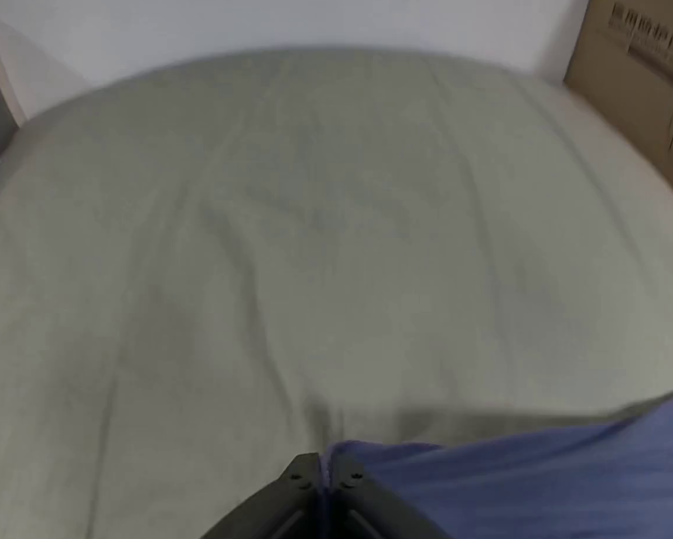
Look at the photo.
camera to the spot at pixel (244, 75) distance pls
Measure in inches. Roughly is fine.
About 19 inches.
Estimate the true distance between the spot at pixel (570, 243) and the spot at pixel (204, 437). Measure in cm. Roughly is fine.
About 34 centimeters.
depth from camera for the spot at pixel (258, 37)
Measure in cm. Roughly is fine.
About 64 centimeters.
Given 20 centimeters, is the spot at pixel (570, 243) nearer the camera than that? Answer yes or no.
No.
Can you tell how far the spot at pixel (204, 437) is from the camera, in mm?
About 158 millimeters.
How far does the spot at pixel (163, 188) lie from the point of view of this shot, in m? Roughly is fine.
About 0.29 meters.
